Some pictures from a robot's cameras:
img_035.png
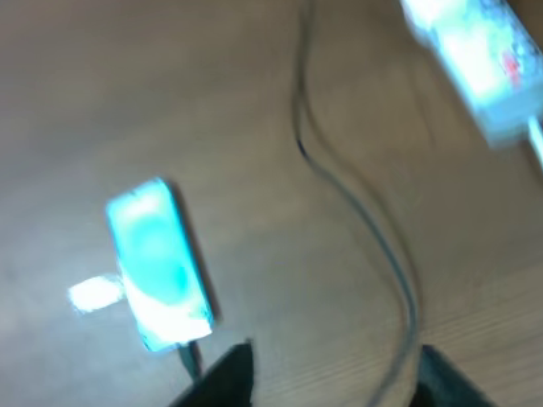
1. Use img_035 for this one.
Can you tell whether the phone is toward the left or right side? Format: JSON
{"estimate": "left"}
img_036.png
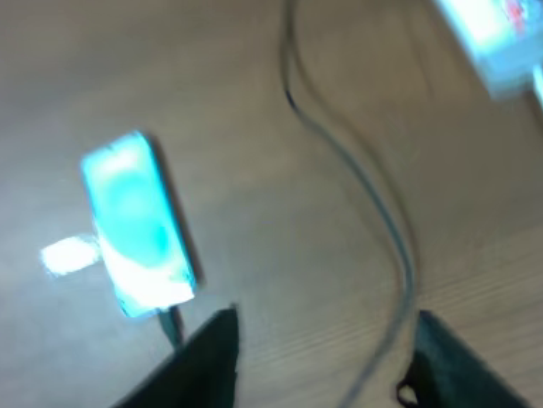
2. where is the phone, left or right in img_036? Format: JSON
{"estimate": "left"}
